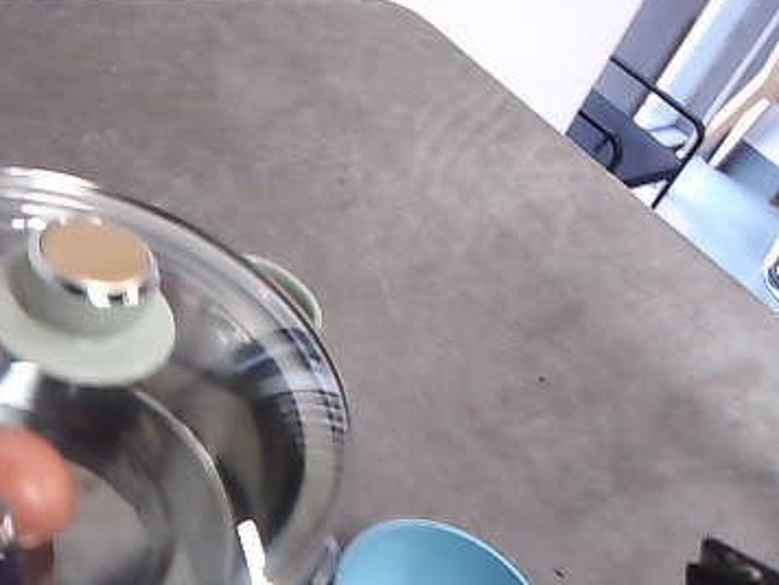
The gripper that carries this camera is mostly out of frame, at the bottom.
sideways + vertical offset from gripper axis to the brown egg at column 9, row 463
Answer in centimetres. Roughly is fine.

The gripper should go 14 cm to the left and 10 cm down.

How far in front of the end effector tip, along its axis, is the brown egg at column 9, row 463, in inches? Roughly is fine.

Around 10 in to go.

